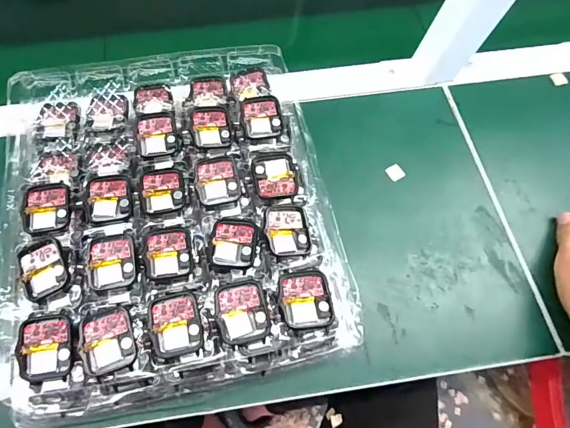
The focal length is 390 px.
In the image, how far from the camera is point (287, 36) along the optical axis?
61.1 centimetres

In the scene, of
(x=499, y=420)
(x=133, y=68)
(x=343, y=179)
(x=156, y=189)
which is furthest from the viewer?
(x=499, y=420)

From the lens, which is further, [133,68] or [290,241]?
[133,68]

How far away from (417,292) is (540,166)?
20.7cm

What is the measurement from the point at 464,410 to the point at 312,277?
95.6 cm

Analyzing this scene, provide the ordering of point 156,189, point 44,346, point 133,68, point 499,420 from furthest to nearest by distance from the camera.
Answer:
point 499,420 > point 133,68 > point 156,189 > point 44,346

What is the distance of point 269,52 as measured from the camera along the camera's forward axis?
1.269ft

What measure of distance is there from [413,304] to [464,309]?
0.151 feet

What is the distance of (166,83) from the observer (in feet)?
1.20

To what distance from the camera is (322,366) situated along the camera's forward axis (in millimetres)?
359

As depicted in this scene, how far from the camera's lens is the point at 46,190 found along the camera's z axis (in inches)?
11.95

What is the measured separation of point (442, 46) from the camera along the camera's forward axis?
424mm

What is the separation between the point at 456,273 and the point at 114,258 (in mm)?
316

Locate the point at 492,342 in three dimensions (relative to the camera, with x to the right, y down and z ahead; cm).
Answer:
(18.1, 11.3, 38.1)

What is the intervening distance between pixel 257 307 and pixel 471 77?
382mm

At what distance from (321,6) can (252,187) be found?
525 mm

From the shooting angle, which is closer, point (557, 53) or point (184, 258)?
point (184, 258)

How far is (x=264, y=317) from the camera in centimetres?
29.2

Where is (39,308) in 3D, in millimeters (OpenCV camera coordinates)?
(-190, 73, 277)

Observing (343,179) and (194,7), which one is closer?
(343,179)

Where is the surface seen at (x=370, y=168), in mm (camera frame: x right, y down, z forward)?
(88, -51, 430)

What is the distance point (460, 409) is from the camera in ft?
3.46

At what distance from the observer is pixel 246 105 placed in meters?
0.35
